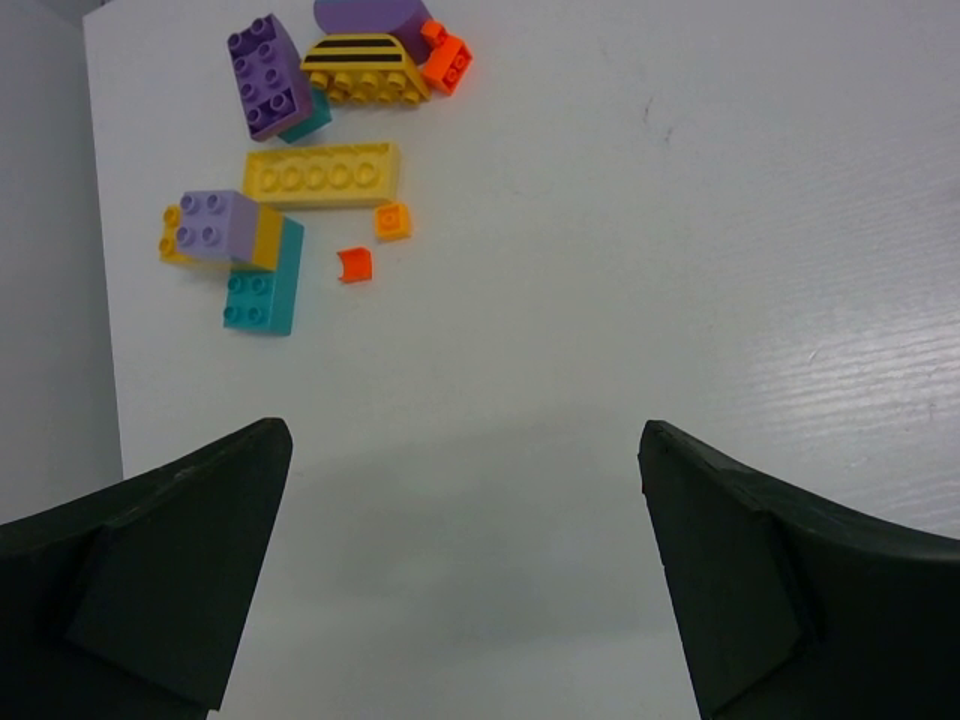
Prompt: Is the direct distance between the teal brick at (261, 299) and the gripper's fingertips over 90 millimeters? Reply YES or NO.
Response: YES.

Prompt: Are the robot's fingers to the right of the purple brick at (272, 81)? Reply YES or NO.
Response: YES.

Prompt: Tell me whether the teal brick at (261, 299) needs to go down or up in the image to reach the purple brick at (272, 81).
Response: up

